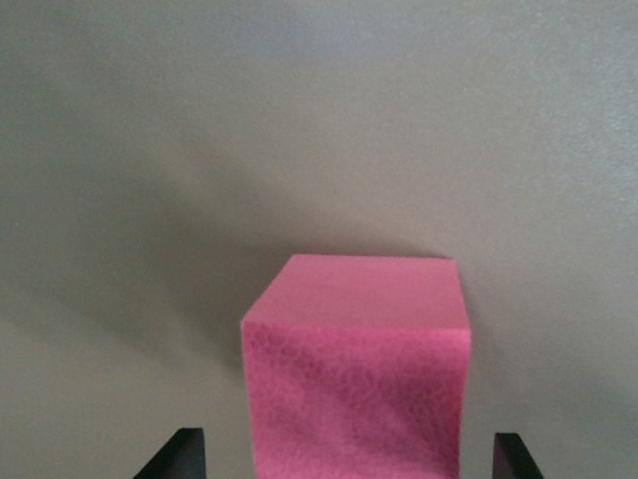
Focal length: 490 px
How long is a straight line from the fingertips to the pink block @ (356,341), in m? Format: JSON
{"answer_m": 0.063}
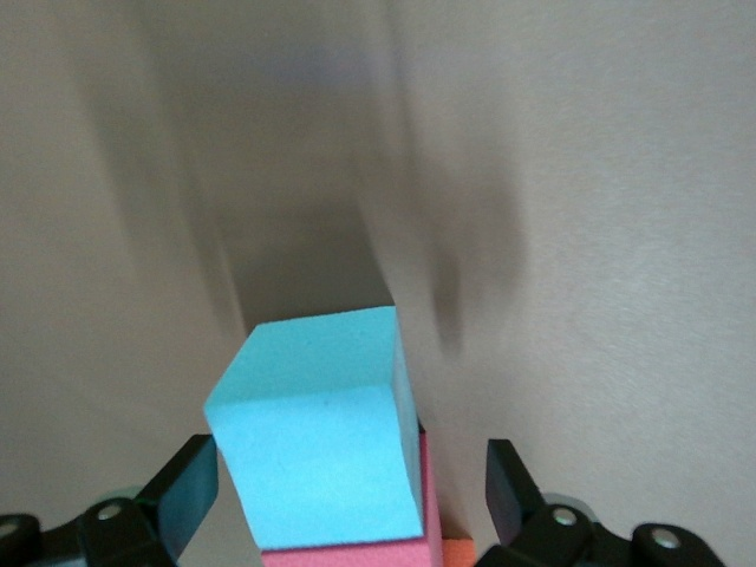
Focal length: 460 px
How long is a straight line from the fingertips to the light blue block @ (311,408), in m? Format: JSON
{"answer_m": 0.045}
